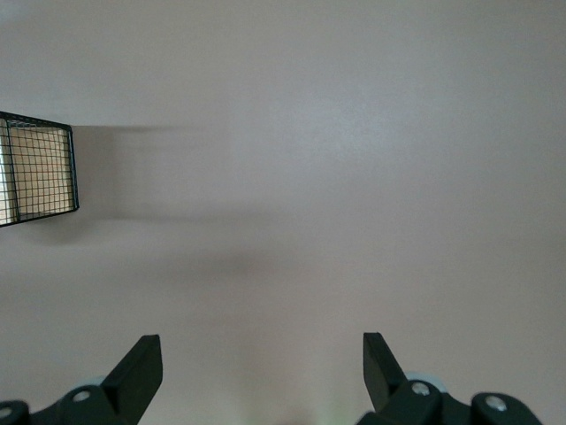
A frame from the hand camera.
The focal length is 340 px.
1. depth of the spot at pixel (140, 303)
(A) 14.3 in (B) 26.6 in (C) 49.6 in
B
2. What is the depth value of the spot at pixel (31, 371)?
(A) 91.2 in (B) 50.2 in (C) 27.7 in (D) 165.7 in
C
3. What's the distance to the spot at pixel (100, 389) from the camera position?
(A) 2.6 in (B) 4.2 in (C) 1.6 in
B
4. Camera distance of the spot at pixel (135, 325)?
(A) 16.5 in (B) 26.9 in
B
5. What's the camera depth reading for the spot at pixel (293, 387)?
(A) 14.2 in (B) 7.3 in (C) 27.5 in (D) 53.3 in
C
6. distance camera the spot at pixel (260, 104)
(A) 24.1 in (B) 40.6 in
A
7. How far is it from the spot at pixel (100, 389) over to the spot at pixel (293, 387)?
(A) 51.6 in (B) 26.4 in (C) 13.5 in (D) 6.9 in
B
8. What is the depth value of the spot at pixel (418, 224)?
(A) 25.3 in (B) 12.1 in
A
